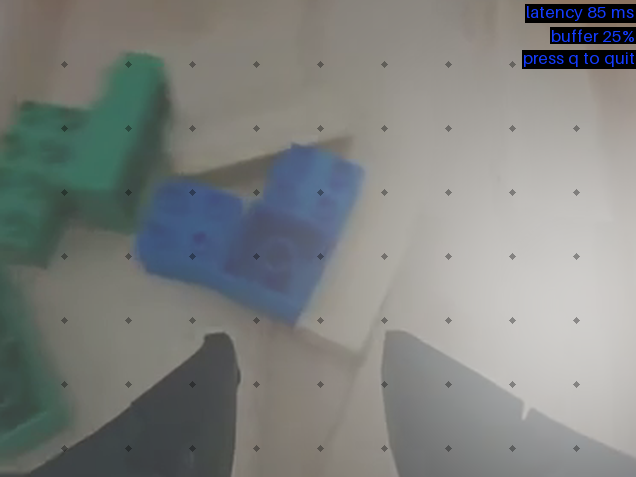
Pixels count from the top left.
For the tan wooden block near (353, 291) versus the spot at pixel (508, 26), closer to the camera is the tan wooden block near (353, 291).
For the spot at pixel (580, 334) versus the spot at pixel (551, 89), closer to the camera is the spot at pixel (580, 334).
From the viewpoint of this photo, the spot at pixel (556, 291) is 9 inches away.
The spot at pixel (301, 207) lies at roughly 8 inches from the camera.
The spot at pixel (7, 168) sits 8 inches from the camera.
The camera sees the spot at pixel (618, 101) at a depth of 10 inches.
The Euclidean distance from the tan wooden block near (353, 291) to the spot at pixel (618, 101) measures 6 inches.
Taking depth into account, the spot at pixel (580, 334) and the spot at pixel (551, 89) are 5 inches apart.
